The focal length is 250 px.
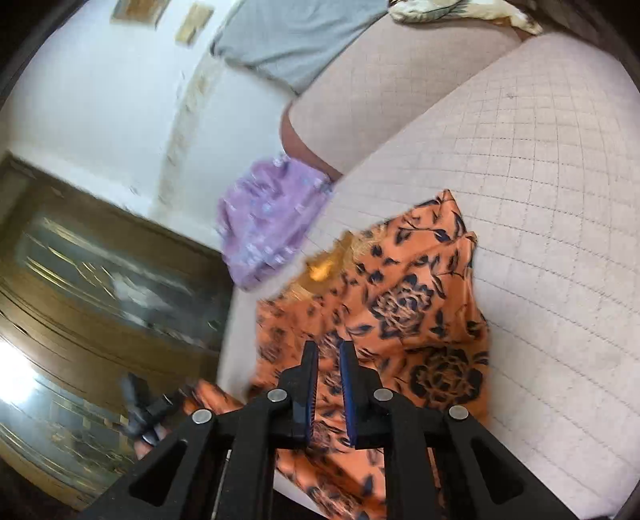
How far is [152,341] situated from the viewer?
938 mm

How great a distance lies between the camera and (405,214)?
0.328m

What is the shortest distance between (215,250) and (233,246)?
1.474 ft

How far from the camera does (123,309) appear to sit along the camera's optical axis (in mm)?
884

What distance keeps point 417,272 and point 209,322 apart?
117.7 cm

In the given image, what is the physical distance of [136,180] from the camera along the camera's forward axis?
37.73 inches

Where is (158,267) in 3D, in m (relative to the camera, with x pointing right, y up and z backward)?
(-0.869, 0.075, -1.080)

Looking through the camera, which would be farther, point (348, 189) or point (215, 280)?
point (215, 280)

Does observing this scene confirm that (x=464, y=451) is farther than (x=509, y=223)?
No

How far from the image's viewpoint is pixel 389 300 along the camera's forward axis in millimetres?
278

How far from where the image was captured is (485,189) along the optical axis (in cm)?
24.3

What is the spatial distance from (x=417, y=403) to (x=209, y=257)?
1346 mm

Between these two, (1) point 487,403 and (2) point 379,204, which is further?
(2) point 379,204

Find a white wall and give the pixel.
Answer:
(100, 88)

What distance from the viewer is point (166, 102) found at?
24.80 inches

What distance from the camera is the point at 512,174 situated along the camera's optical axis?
8.27 inches

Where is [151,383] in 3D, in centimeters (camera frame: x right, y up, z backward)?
(-79.1, -46.3, -85.1)

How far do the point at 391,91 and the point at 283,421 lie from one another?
0.591 meters
